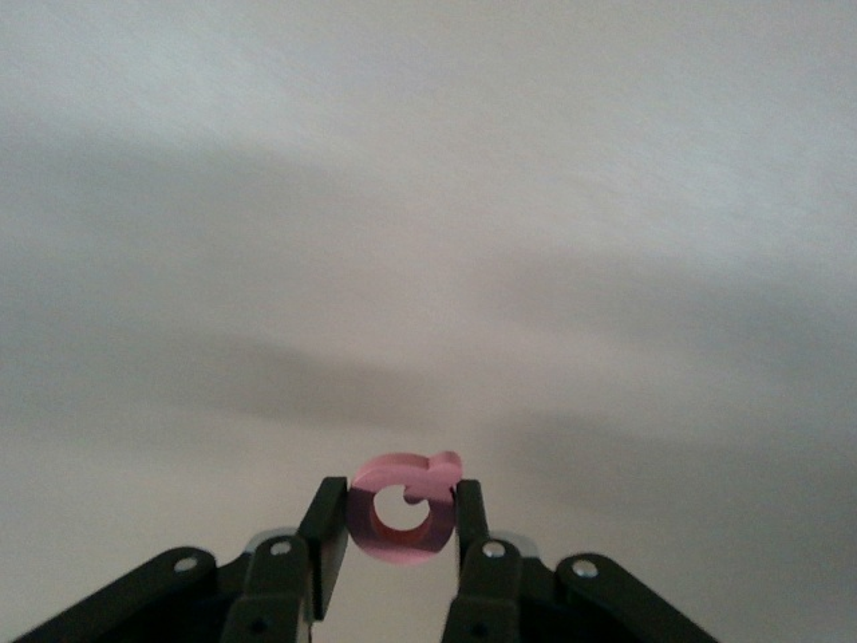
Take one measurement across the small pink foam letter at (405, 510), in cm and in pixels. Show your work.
Physical size: about 3.3 cm
Endpoints: (405, 453), (405, 563)
Size in the image = 563 - 453 = 110 px
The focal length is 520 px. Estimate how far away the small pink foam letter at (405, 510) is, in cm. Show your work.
Distance = focal length * physical size / size in the image = 520 * 3.3 / 110 = 15.6 cm
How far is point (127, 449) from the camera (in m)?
0.26
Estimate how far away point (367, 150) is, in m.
0.22
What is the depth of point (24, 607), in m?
0.29
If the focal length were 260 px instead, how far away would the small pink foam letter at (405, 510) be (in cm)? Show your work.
Distance = focal length * physical size / size in the image = 260 * 3.3 / 110 = 7.8 cm
